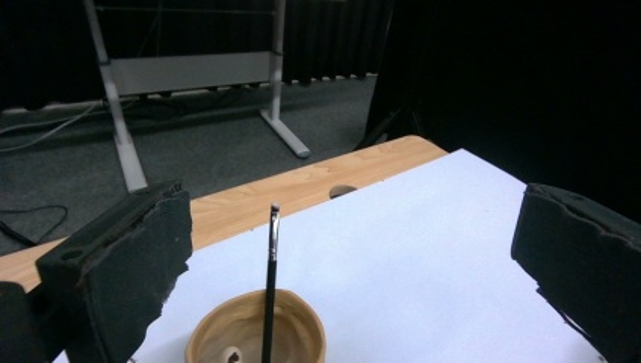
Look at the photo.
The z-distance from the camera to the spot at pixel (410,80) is 138 cm.
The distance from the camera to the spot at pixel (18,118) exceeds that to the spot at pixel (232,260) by 128 cm.
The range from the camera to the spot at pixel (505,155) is 115 cm.
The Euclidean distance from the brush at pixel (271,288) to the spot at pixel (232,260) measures 13 cm.
